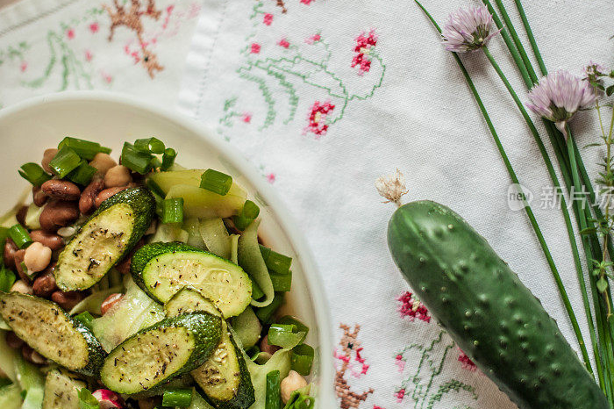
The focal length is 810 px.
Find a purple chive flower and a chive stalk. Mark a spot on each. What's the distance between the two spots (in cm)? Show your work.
Purple chive flower: at (560, 97), depth ≈ 30.9 cm
Chive stalk: at (525, 208), depth ≈ 32.4 cm
Difference in the image plane ≈ 4.4 cm
Depth difference = 32.4 - 30.9 = 1.5 cm
Straight-line distance = √(difference in the image plane² + depth difference²) = √(4.4² + 1.5²) = 4.6 cm
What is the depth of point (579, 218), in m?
0.319
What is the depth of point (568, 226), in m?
0.322
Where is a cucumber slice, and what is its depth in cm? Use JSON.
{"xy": [221, 363], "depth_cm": 28.8}
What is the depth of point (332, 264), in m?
0.333
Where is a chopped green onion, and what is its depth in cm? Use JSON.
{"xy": [83, 147], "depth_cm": 31.0}
